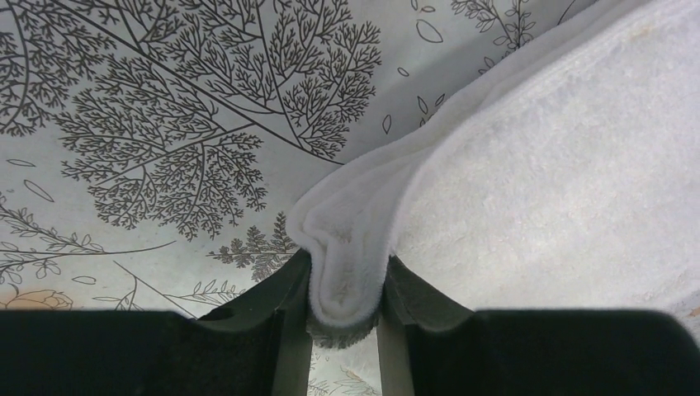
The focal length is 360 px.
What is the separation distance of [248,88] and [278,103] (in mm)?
10

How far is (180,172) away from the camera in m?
0.115

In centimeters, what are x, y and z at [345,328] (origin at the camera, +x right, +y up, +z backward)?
(-0.2, -4.2, -11.5)

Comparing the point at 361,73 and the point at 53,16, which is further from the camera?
the point at 361,73

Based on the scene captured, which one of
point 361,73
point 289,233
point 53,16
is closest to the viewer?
point 53,16

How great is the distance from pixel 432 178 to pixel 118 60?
111mm

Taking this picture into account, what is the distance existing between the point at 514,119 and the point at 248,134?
9.9cm

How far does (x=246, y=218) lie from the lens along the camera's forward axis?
132 mm

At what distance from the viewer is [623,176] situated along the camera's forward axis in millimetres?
161

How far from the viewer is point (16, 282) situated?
12.2 centimetres

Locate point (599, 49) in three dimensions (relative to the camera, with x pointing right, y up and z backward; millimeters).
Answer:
(90, 55, -127)

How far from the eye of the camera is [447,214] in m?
0.151

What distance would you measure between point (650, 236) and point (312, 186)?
0.191m

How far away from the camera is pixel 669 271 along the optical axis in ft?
0.736

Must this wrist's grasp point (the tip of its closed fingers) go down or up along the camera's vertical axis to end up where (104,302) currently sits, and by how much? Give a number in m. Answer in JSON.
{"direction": "down", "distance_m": 0.020}

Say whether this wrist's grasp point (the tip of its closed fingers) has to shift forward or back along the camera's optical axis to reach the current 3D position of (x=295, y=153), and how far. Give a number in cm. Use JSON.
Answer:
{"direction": "back", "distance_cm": 2.6}

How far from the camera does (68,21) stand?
0.280ft

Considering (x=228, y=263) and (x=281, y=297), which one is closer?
(x=281, y=297)

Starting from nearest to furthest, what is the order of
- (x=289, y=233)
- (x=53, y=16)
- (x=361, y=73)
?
1. (x=53, y=16)
2. (x=361, y=73)
3. (x=289, y=233)

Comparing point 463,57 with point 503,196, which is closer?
point 463,57

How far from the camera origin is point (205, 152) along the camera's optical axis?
11.4 centimetres

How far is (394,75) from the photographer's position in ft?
0.382

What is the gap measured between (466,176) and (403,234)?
3.6 centimetres

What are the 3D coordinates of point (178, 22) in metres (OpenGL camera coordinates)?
(-0.045, 0.046, -0.092)

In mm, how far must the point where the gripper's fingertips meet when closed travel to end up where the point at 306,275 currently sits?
45

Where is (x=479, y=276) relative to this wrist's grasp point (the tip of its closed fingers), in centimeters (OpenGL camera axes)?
(6.5, -1.7, -2.3)
